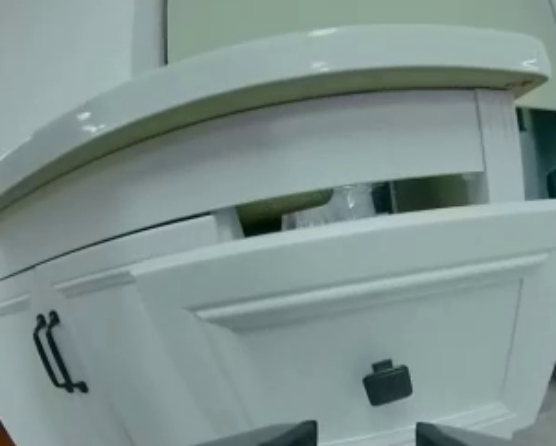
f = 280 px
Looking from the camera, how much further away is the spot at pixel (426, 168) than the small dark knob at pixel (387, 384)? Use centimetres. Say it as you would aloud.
twelve centimetres
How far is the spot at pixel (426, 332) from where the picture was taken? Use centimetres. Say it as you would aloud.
fourteen centimetres
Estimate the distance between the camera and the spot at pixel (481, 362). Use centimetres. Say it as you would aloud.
fourteen centimetres
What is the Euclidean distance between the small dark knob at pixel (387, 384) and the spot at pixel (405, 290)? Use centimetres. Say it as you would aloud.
six centimetres
